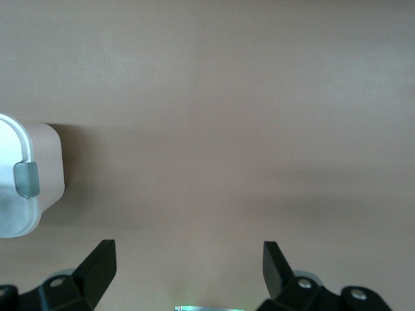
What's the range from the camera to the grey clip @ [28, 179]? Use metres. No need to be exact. The distance between the lens and the grey clip @ [28, 179] is 0.44 metres.
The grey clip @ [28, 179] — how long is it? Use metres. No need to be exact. From one end to the other, the grey clip @ [28, 179] is roughly 0.07 metres.
